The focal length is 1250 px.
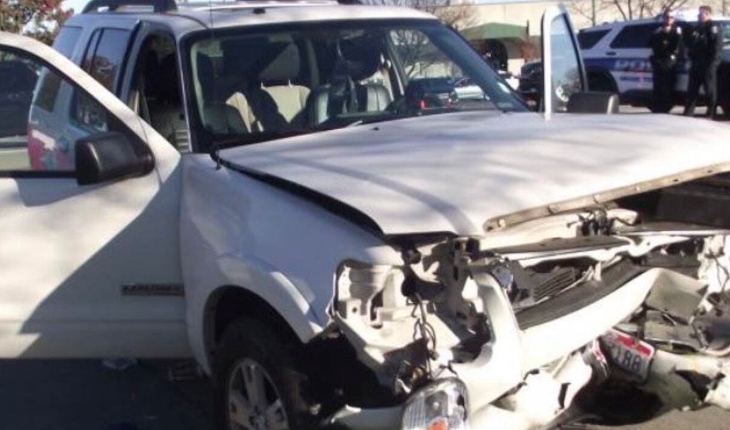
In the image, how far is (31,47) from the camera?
5443mm

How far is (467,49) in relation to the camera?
6.67 m

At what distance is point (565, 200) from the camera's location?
415 centimetres

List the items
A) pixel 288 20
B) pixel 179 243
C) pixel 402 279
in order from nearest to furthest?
pixel 402 279
pixel 179 243
pixel 288 20

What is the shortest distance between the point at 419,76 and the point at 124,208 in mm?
1778

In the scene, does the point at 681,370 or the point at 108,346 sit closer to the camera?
the point at 681,370

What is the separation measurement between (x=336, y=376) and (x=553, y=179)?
3.31ft

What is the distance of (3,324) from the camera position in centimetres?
538

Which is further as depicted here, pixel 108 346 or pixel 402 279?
pixel 108 346

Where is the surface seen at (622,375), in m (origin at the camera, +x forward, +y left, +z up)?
(4.71, -0.97, -0.61)

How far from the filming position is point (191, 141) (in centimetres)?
545

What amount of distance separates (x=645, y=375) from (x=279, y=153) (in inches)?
65.0

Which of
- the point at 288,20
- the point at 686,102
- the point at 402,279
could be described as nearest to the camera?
the point at 402,279

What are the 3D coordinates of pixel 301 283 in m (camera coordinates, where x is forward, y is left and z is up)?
(4.23, 0.22, -0.23)

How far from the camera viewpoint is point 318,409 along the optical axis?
169 inches

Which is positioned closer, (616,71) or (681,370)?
(681,370)

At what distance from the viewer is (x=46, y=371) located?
7.18 m

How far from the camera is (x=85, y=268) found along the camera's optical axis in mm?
5310

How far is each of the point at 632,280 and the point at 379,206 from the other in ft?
3.79

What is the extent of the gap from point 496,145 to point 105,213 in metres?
1.70

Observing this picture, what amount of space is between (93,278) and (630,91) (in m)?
18.8

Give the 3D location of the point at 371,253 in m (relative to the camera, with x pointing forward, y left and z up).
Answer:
(4.03, -0.02, -0.12)

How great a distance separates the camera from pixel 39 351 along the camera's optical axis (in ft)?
17.9
